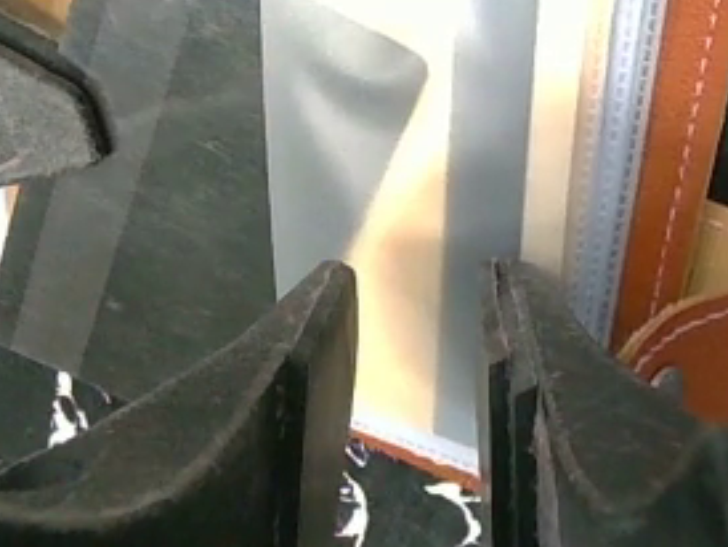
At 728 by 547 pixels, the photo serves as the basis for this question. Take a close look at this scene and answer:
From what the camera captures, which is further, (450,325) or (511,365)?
(450,325)

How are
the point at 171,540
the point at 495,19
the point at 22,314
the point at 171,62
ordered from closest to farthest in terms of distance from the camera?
the point at 171,540 → the point at 495,19 → the point at 171,62 → the point at 22,314

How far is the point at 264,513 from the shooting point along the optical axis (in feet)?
0.277

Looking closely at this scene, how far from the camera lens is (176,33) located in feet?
0.525

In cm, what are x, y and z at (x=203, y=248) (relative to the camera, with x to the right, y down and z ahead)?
(-2.6, -0.4, 17.4)

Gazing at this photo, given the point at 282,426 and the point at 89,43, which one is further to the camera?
the point at 89,43

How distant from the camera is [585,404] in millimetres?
90

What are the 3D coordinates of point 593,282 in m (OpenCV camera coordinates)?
(0.033, 0.001, 0.147)

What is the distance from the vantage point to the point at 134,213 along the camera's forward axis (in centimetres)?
17.7

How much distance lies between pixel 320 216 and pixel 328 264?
0.080ft

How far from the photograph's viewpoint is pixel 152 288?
0.596ft

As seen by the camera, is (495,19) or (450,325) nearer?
(495,19)

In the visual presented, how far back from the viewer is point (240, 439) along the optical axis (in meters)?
0.084

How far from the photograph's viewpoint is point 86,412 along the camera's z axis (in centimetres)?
24.5

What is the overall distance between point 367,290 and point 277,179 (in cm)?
2.3

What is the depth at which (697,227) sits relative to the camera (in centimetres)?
13.8

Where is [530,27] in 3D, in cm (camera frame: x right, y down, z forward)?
(2.2, -3.3, 13.8)

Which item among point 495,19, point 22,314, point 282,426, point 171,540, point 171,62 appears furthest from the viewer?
point 22,314

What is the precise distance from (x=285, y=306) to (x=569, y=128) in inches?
1.85

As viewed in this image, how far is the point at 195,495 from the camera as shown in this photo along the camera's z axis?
67mm

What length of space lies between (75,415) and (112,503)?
0.191 meters

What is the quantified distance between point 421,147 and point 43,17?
0.079m
